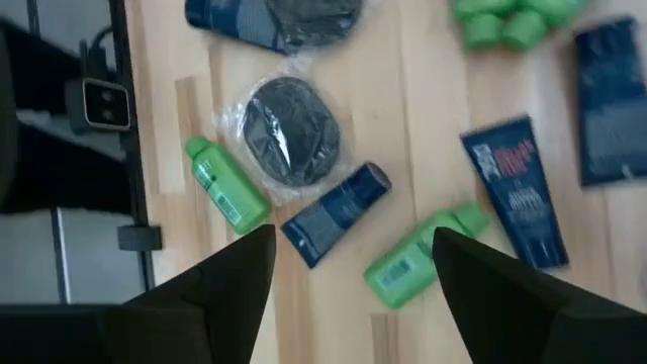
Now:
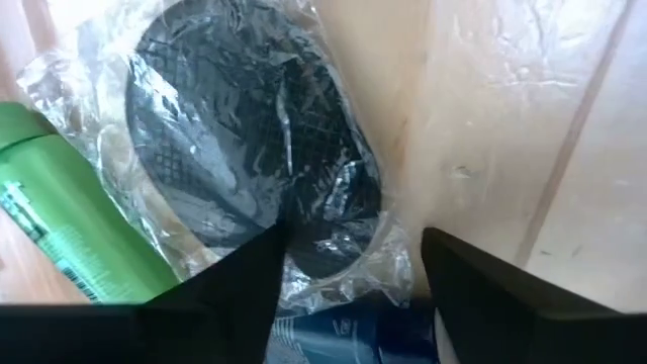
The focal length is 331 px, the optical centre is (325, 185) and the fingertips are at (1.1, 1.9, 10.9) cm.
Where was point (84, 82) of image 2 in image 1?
[230, 119]
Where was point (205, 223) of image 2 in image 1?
[269, 165]
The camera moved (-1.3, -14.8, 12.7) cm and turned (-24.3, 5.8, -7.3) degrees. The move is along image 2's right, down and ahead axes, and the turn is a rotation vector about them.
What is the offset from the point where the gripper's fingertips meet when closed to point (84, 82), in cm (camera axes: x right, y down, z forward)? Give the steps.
Match in image 1: (230, 119)
Lens distortion: small
With the camera's turn undone = (230, 119) rotated by (24.3, -5.8, 7.3) degrees = (189, -77)
Parallax in y = -77 - 82 = -159 px
Pixels from centre = -77 - 185 = -262 px
Depth = (focal length * move down - pixels from centre * move ahead) / parallax = (331 * (-14.8) - (-262) * 12.7) / (-159) = (-4898.8 - (-3327.4)) / (-159) = -1571.4 / (-159) = 9.9 cm
Right of the camera = (x - centre x) * depth / focal length = (84 - 325) * 9.9 / 331 = -7.2 cm
Down from the camera = (y - centre y) * depth / focal length = (82 - 185) * 9.9 / 331 = -3.1 cm
Offset = (right, down, depth) - fingertips = (-7.2, -3.1, 9.9) - (1.1, 1.9, 10.9) = (-8.3, -5.0, -1.0) cm
If I closed now, would that point be between the fingertips? no
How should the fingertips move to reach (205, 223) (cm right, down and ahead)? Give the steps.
Match in image 1: (269, 165)
Lens distortion: small
With the camera's turn undone = (269, 165) rotated by (24.3, -5.8, 7.3) degrees = (237, -3)
Parallax in y = -3 - 223 = -226 px
Pixels from centre = -3 - 185 = -188 px
Depth = (focal length * move down - pixels from centre * move ahead) / parallax = (331 * (-14.8) - (-188) * 12.7) / (-226) = (-4898.8 - (-2387.6)) / (-226) = -2511.2 / (-226) = 11.1 cm
Right of the camera = (x - centre x) * depth / focal length = (205 - 325) * 11.1 / 331 = -4.0 cm
Down from the camera = (y - centre y) * depth / focal length = (223 - 185) * 11.1 / 331 = 1.3 cm
Offset = (right, down, depth) - fingertips = (-4.0, 1.3, 11.1) - (1.1, 1.9, 10.9) = (-5.1, -0.6, 0.2) cm
If I closed now, would that point be between the fingertips? no
